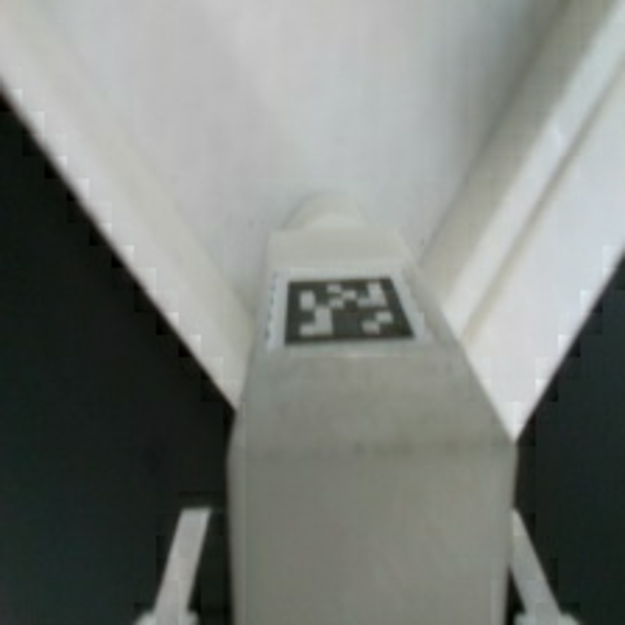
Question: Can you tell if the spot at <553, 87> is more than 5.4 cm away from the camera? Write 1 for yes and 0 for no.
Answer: 1

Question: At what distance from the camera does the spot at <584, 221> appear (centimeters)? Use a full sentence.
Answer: Seen from the camera, the spot at <584, 221> lies at a depth of 11.0 cm.

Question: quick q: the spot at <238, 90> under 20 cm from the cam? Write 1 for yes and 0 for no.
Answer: 1

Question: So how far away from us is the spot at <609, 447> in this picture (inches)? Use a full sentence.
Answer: The spot at <609, 447> appears at a camera distance of 6.0 in.

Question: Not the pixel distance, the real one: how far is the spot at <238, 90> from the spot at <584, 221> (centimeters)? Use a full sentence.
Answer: The distance separating the spot at <238, 90> and the spot at <584, 221> is roughly 9.4 cm.

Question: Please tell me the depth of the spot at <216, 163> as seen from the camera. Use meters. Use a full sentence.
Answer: From where the picture was taken, the spot at <216, 163> is about 0.130 m away.

